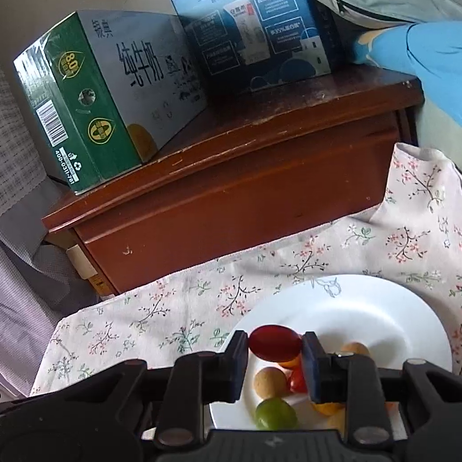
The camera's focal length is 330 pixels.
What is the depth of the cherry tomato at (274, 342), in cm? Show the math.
True size ≈ 1.6 cm
Edges: (272, 362), (276, 325)
Size in pixels = sqrt((276 - 272)^2 + (362 - 325)^2) = 37 px
Depth = focal length * true size / size in pixels = 330 * 1.6 / 37 = 14.3 cm
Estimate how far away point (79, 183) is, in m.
0.347
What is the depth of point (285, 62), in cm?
46.8
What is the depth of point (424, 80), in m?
0.276
